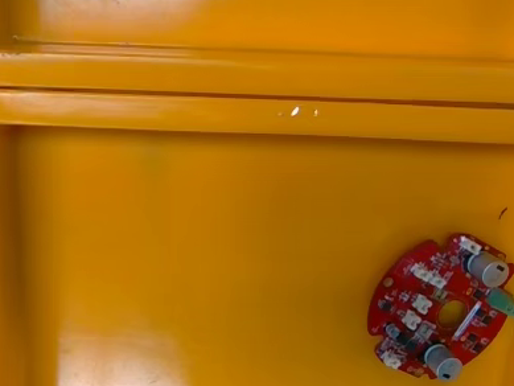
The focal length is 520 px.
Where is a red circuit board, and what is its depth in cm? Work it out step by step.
Location: (407, 308)
Opposite edges: (383, 362), (496, 249)
Span in pixels = √((496 - 383)² + (362 - 249)²) = 160 px
Actual span ≈ 9.2 cm
Depth = focal length × actual span / span in pixels = 520 × 9.2 / 160 = 29.9 cm
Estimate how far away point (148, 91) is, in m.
0.23
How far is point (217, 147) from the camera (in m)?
0.29
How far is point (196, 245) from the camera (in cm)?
30.5
